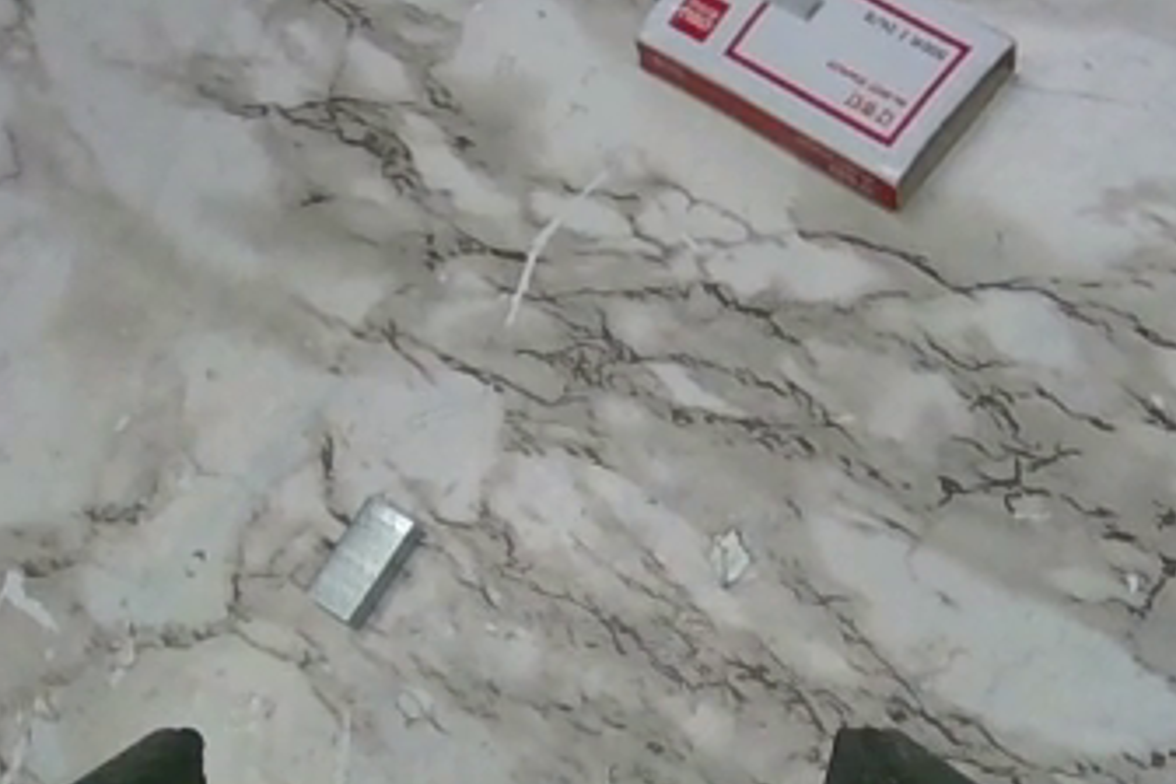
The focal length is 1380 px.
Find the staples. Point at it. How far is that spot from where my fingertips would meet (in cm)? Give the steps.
Where the fingertips would meet: at (517, 753), depth ~ 14.9 cm
Staples: at (369, 561), depth ~ 28.0 cm
Forward = object depth - fingertip depth = 28.0 - 14.9 = 13.1 cm
Right of the fingertips ~ -3.6 cm
Down from the fingertips ~ -2.3 cm
Distance = sqrt(forward**2 + right**2 + down**2) = sqrt(13.1**2 + (-3.6)**2 + (-2.3)**2) = 13.8 cm
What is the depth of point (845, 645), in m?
0.255
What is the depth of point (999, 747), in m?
0.244
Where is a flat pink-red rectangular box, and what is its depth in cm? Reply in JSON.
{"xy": [827, 54], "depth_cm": 27.7}
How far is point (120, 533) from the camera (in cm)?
30.1
